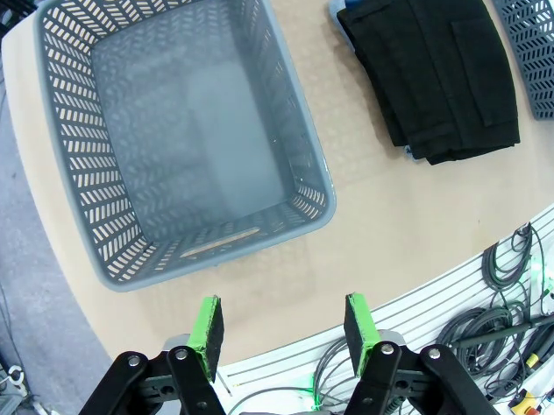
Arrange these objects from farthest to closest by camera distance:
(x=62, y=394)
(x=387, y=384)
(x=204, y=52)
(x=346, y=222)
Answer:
1. (x=62, y=394)
2. (x=346, y=222)
3. (x=204, y=52)
4. (x=387, y=384)

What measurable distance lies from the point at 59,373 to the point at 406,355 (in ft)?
6.197

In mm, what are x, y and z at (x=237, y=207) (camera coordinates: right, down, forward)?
(-48, 0, 378)

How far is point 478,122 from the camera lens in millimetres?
297

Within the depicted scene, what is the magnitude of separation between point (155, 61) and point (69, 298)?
1.340 m

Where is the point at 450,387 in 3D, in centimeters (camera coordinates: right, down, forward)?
(5.2, 5.4, 7.5)

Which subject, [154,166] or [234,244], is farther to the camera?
[154,166]

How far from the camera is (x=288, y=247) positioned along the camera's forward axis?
1.296ft

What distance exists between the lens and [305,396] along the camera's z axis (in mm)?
568

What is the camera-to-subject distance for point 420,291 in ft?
1.911

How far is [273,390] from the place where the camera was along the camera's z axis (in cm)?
56.8

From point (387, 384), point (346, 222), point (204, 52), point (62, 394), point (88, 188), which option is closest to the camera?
point (387, 384)

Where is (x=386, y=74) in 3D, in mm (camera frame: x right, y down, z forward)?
(123, -150, 322)

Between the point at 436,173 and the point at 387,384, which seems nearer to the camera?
the point at 387,384

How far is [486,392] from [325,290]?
0.732m

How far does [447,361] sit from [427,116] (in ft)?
0.984

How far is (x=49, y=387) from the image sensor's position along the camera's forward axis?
125.9cm

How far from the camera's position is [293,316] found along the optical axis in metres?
0.409

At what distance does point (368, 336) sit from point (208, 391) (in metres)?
0.058

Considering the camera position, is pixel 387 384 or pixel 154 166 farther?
pixel 154 166

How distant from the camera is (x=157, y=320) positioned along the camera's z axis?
15.43 inches

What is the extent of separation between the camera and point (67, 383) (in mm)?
1267

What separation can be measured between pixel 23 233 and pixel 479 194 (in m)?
1.672
